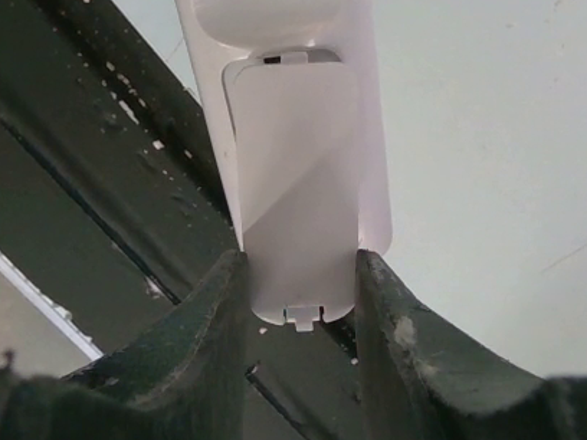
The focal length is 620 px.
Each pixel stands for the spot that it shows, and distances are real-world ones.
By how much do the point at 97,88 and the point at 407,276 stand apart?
0.690 ft

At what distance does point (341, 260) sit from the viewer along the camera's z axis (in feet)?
0.504

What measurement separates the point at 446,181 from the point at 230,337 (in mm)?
284

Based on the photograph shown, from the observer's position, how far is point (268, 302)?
0.156 metres

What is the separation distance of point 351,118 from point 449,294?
0.843 ft

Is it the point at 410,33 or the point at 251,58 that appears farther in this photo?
the point at 410,33

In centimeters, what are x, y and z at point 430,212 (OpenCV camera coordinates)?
(8.1, -0.5, 36.1)

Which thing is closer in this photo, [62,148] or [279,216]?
[279,216]

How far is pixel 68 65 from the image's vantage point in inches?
13.27

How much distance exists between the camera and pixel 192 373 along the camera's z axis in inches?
2.99

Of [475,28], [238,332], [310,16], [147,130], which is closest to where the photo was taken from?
[238,332]

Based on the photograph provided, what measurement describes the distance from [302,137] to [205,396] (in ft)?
0.271

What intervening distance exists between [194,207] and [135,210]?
3.4 cm

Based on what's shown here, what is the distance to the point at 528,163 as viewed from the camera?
1.148 ft

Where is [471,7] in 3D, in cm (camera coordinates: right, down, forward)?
(9.5, -11.3, 32.3)

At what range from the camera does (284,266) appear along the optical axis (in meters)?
0.154

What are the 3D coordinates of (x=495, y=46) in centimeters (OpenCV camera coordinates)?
(11.0, -9.4, 32.9)

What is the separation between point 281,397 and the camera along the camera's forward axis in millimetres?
401

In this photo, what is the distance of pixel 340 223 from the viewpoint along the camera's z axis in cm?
15.1

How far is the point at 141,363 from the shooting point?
81 mm

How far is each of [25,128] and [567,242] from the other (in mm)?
321

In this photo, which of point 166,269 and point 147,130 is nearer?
point 147,130

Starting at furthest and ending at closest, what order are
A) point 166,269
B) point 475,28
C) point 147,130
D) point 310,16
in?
point 166,269 → point 147,130 → point 475,28 → point 310,16
